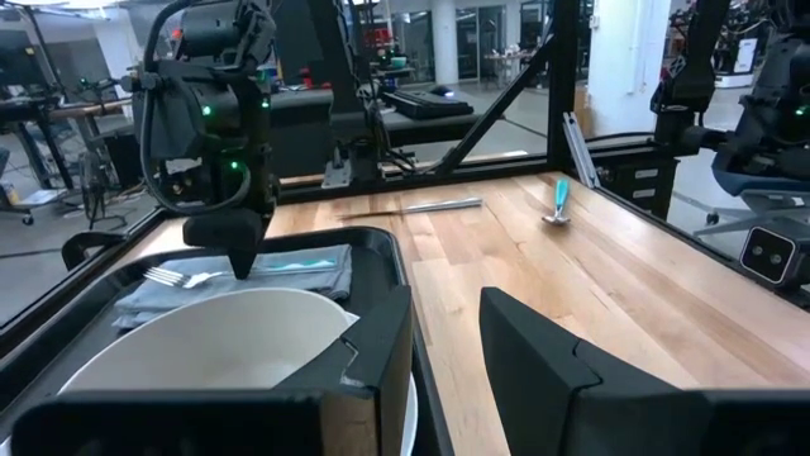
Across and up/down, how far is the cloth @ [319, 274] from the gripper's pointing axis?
4.4 in left, 5.8 in down
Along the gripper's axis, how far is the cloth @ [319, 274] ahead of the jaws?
~12.8 in
